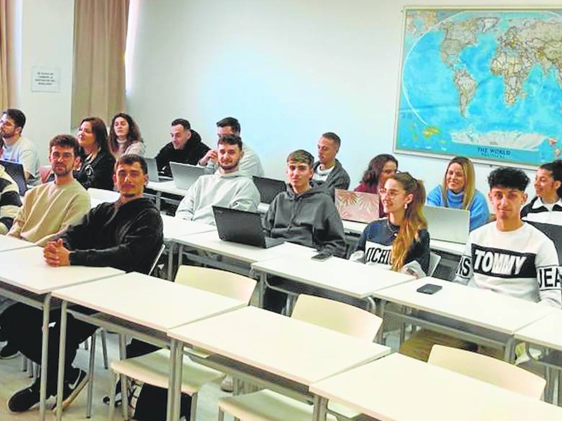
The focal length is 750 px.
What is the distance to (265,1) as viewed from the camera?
7547 millimetres

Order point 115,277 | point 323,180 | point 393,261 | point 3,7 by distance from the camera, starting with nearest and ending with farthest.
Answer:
point 115,277, point 393,261, point 323,180, point 3,7

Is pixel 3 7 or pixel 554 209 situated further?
pixel 3 7

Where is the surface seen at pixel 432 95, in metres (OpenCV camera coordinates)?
(1.31, -0.99, 6.48)

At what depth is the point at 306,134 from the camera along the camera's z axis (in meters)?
7.34

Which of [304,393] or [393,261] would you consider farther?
[393,261]

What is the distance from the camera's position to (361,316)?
2.87 metres

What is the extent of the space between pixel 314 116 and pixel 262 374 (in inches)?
195

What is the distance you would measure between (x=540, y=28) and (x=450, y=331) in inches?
140

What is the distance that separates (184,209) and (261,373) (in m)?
2.74

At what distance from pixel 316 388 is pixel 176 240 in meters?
2.17

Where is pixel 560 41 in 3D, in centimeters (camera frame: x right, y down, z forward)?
(217, -131, 581)

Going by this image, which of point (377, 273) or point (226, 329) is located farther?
point (377, 273)

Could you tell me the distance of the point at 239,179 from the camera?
4.98 metres

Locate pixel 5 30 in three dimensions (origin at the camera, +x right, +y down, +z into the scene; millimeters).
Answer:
(-2654, -1736, 7228)

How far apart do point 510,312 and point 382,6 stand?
13.9 ft

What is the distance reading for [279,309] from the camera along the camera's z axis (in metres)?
4.23

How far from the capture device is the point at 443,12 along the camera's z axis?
635 cm

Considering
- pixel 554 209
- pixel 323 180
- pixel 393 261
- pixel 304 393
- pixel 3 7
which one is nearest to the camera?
pixel 304 393

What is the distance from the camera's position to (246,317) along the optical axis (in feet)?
9.24

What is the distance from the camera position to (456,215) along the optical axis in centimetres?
449

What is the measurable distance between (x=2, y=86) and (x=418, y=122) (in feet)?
13.0

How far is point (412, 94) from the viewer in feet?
21.6
